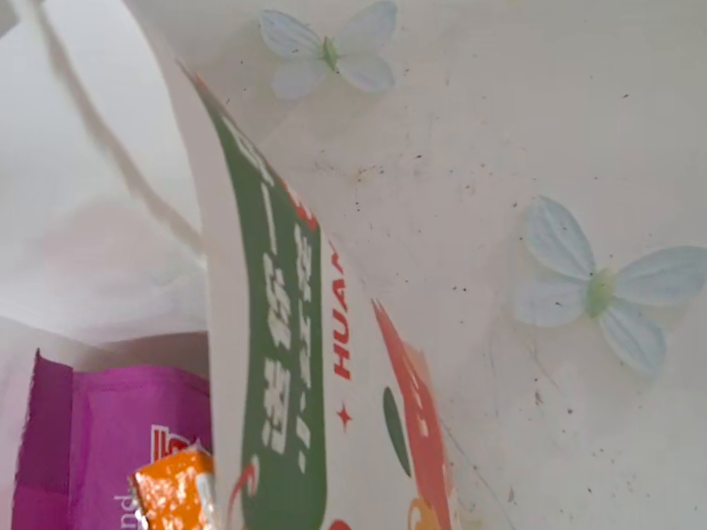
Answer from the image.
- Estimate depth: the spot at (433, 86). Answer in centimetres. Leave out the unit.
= 48.8
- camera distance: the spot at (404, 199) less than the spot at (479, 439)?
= no
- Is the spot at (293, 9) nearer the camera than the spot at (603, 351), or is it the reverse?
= spot at (603, 351)
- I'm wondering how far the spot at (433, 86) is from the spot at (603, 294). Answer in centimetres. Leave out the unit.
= 17.9
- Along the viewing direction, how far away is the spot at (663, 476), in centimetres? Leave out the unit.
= 38.6
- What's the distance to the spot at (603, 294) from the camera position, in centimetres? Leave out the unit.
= 42.7
